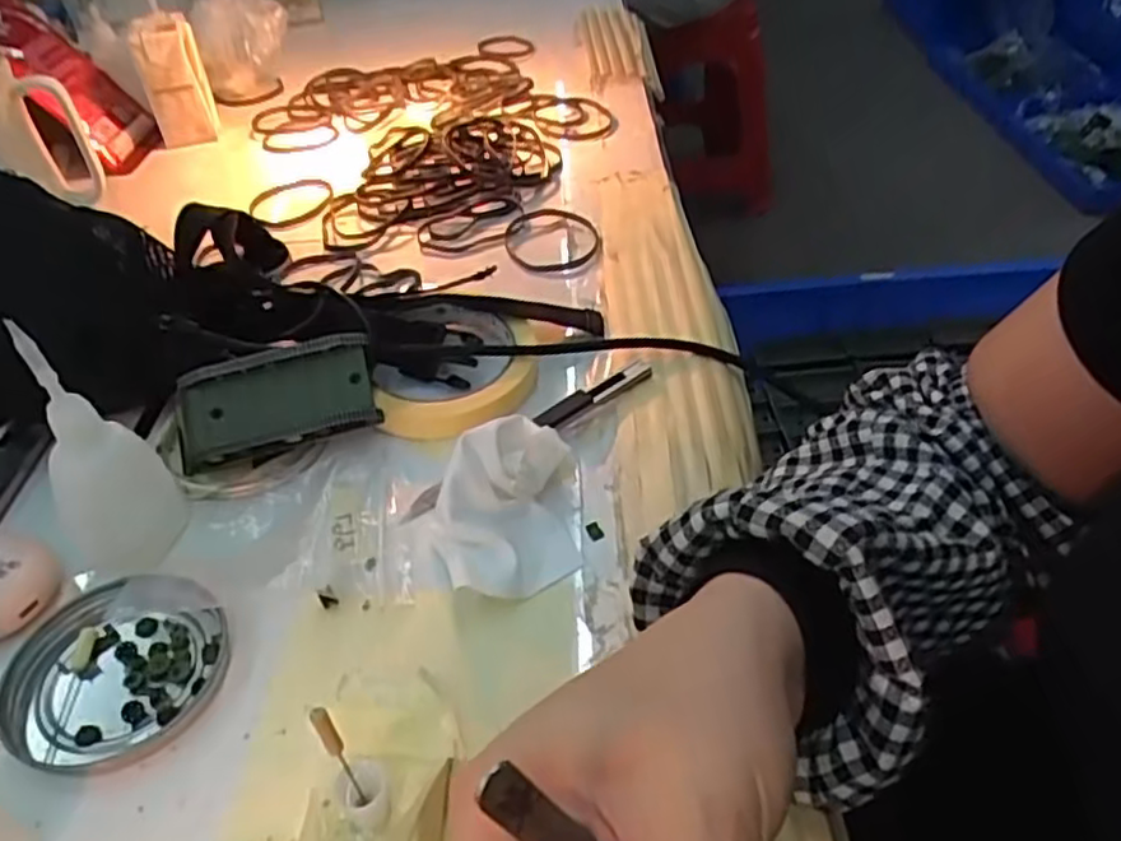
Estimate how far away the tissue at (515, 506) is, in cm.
34.8
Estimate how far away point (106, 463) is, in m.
0.303
